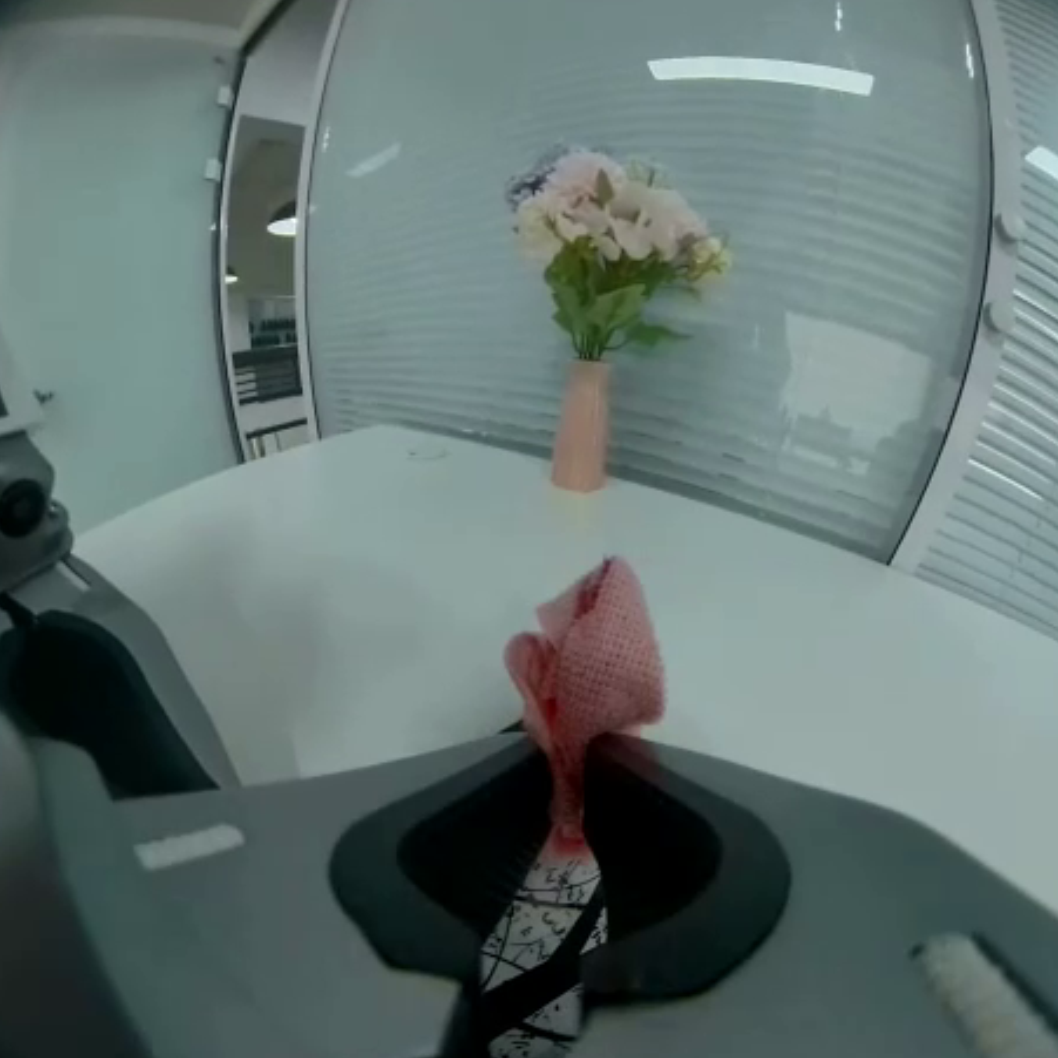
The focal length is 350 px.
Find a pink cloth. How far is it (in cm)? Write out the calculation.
Position in the image: (589, 679)
Endpoints: (524, 720), (661, 678)
Span in pixels = √((661 − 524)² + (720 − 678)²) = 143 px
Physical span ≈ 4.3 cm
Depth = focal length × physical span ÷ span in pixels = 350 × 4.3 ÷ 143 = 10.5 cm
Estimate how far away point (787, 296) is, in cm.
24.5
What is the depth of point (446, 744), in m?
0.128
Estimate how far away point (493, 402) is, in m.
0.448
